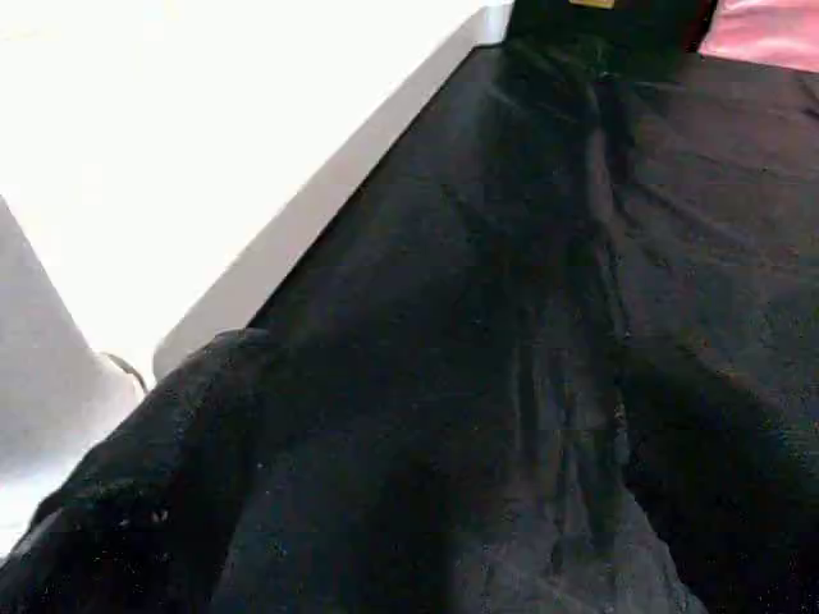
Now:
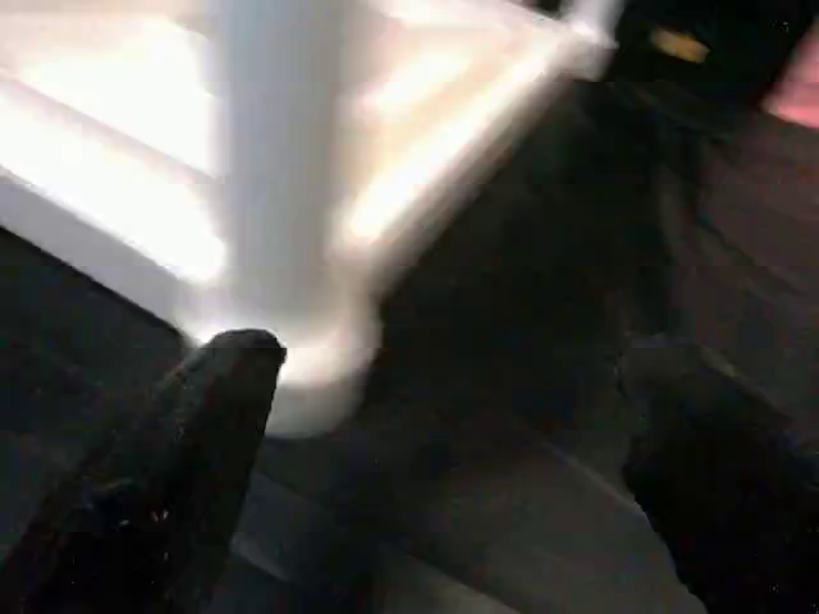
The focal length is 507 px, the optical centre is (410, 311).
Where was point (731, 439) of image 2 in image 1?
on the gripper
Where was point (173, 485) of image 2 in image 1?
on the gripper
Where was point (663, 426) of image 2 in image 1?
on the gripper
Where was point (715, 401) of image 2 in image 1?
on the gripper
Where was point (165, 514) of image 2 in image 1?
on the gripper
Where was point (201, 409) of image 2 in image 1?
on the gripper
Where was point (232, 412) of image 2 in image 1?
on the gripper
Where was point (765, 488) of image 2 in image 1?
on the gripper
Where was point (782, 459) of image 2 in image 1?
on the gripper
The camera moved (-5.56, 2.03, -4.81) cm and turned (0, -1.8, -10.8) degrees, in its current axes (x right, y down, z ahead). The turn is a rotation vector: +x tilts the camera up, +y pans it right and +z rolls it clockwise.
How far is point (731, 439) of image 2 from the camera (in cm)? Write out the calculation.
Match in image 1: it moves with the camera, so can't triangulate
Depth ≈ 7.0 cm
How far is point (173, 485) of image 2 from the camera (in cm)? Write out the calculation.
Match in image 1: it moves with the camera, so can't triangulate
Depth ≈ 6.2 cm
